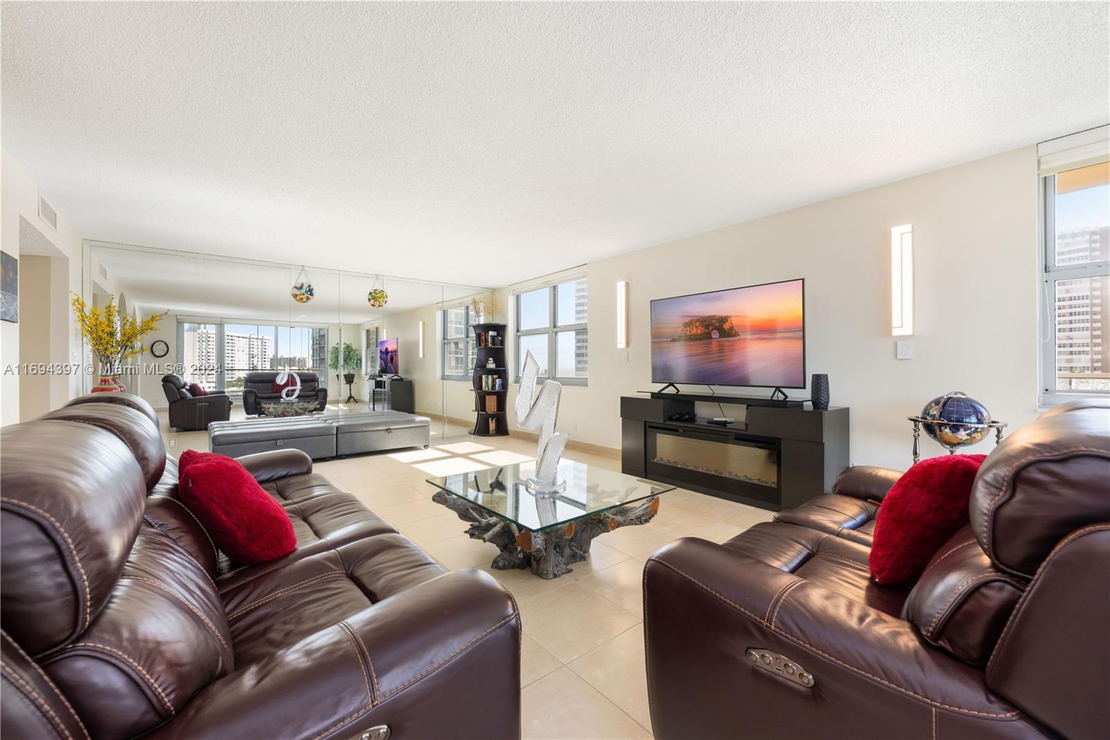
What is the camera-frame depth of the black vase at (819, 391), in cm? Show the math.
Edges: (819, 373), (820, 410)
Physical span parallel to the image plane ≈ 27.3 cm
Span in the image = √((820 − 819)² + (410 − 373)²) = 37 px
Focal length ≈ 470 px
Distance = focal length × physical span / span in the image = 470 × 27.3 / 37 = 346.8 cm
